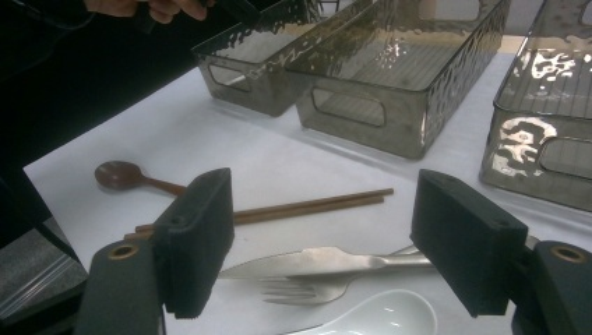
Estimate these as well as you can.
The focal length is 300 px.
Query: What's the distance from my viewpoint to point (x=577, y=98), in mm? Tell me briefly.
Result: The distance from the camera to point (x=577, y=98) is 302 mm.
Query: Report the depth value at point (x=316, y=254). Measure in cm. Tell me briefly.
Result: Looking through the camera, point (x=316, y=254) is about 22.2 cm away.
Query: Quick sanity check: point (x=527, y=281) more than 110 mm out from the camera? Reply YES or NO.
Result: NO
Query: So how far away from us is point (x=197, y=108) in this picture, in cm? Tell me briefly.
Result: Point (x=197, y=108) appears at a camera distance of 46.9 cm.
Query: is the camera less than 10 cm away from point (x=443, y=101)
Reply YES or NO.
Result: NO
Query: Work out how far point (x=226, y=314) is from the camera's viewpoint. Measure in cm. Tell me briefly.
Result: Relative to the camera, point (x=226, y=314) sits at a depth of 22.1 cm.
